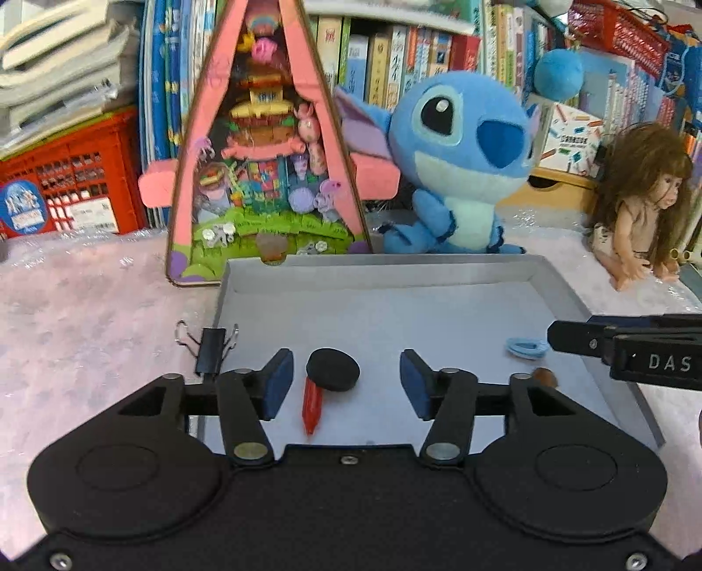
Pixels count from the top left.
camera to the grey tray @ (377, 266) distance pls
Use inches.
about 10 inches
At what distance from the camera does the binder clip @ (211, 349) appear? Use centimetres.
about 17 centimetres
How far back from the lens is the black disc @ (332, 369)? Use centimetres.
about 20 centimetres
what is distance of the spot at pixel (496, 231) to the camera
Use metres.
about 0.29 metres
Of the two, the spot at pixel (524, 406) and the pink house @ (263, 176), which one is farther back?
the pink house @ (263, 176)
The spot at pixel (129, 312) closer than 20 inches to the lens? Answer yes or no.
yes
